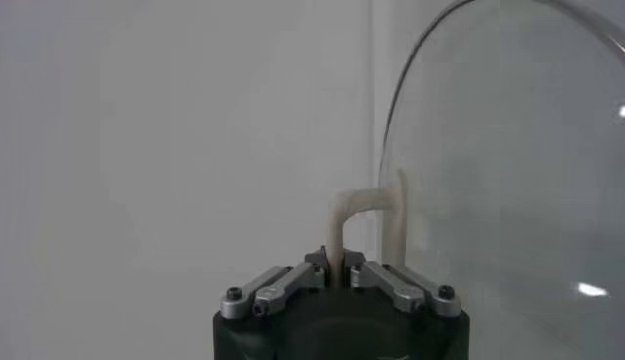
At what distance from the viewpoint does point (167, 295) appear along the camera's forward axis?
47.9 cm

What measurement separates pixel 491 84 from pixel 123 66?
1.581 feet

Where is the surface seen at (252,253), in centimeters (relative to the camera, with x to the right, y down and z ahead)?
(-9.4, 11.0, 48.9)

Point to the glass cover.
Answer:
(509, 175)

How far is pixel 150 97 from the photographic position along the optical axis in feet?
1.52

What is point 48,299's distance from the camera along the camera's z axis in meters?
0.46

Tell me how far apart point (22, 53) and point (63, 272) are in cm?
31.4

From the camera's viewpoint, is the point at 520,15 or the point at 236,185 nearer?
the point at 520,15

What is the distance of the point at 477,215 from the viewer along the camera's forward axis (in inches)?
7.57

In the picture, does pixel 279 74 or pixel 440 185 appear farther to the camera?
pixel 279 74

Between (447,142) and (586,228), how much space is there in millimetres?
112

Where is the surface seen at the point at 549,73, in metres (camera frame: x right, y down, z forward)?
(0.100, -0.046, 0.135)

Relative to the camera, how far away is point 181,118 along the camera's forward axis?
47.0 centimetres

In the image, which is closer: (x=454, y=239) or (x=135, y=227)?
(x=454, y=239)

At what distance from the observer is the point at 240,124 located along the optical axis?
479 mm

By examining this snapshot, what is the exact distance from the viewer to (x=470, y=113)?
195mm

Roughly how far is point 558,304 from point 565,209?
41mm

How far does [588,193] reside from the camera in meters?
0.12
